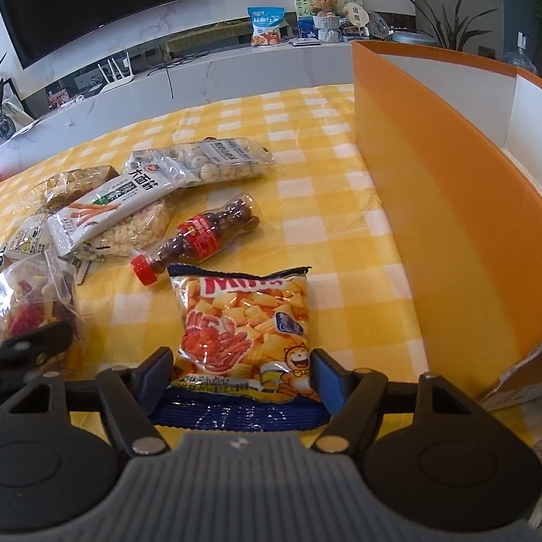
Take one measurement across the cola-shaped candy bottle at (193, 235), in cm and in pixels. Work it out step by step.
Real size ~ 3.0 cm
Opposite edges: (185, 221), (207, 259)
Apparent size = sqrt((207 - 185)**2 + (259 - 221)**2) = 44 px
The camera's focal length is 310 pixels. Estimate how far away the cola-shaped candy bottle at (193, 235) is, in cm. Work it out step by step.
Depth = focal length * real size / apparent size = 310 * 3.0 / 44 = 21.1 cm
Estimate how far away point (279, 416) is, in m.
0.115
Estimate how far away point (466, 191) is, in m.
0.094
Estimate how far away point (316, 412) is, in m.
0.115
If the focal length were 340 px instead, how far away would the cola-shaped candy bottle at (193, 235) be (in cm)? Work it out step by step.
Depth = focal length * real size / apparent size = 340 * 3.0 / 44 = 23.2 cm
